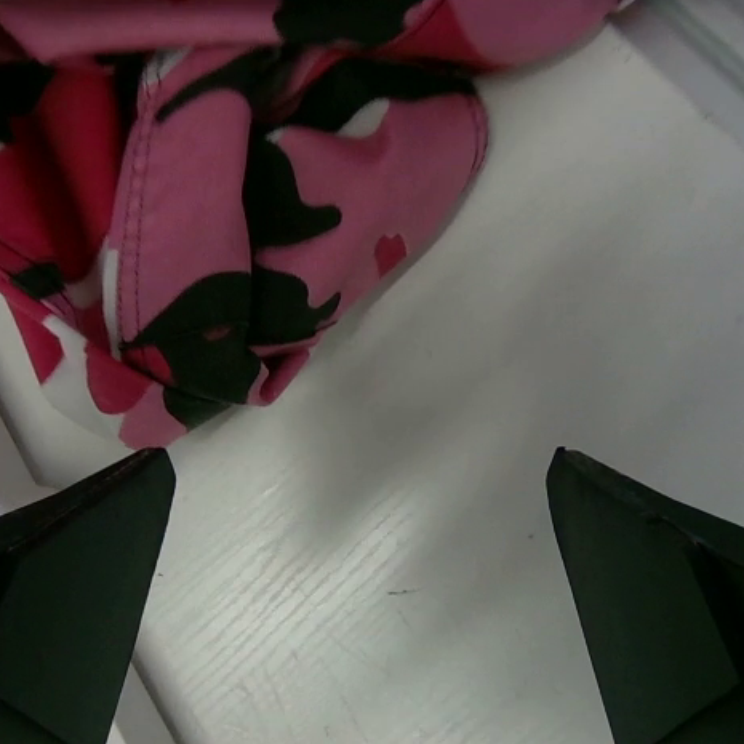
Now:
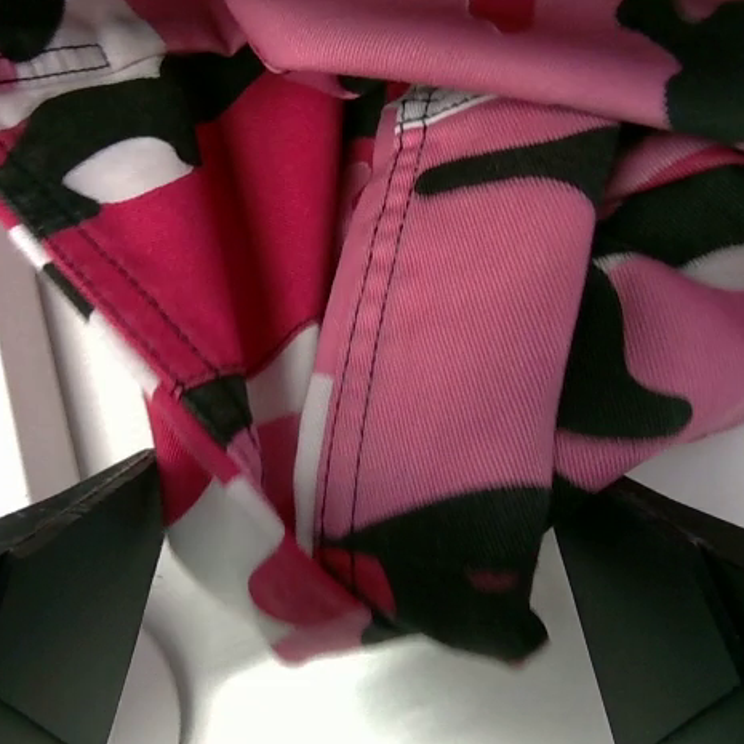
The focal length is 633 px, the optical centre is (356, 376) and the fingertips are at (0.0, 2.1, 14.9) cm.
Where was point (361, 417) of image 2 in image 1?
[135, 265]
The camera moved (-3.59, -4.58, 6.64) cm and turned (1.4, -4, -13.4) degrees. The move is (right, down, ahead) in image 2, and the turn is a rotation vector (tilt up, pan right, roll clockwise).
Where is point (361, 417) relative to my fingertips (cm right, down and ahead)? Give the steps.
In image 1: (135, 265)
Lens distortion: small
Corrected for the turn = (135, 265) rotated by (-1.4, 4, 13.4) degrees = (213, 241)
Shift in y = 241 - 417 = -176 px
Pixels from centre = 241 - 376 = -135 px
Depth = (focal length × move down - pixels from centre × move ahead) / shift = (633 × (-4.58) - (-135) × 6.64) / (-176) = (-2899.14 - (-896.4)) / (-176) = -2002.74 / (-176) = 11.4 cm
Right of the camera = (x - centre x) × depth / focal length = (361 - 356) × 11.4 / 633 = 0.1 cm
Down from the camera = (y - centre y) × depth / focal length = (417 - 376) × 11.4 / 633 = 0.7 cm
Offset = (right, down, depth) - fingertips = (0.1, 0.7, 11.4) - (0.0, 2.1, 14.9) = (0.1, -1.4, -3.5) cm
Between the fingers? no
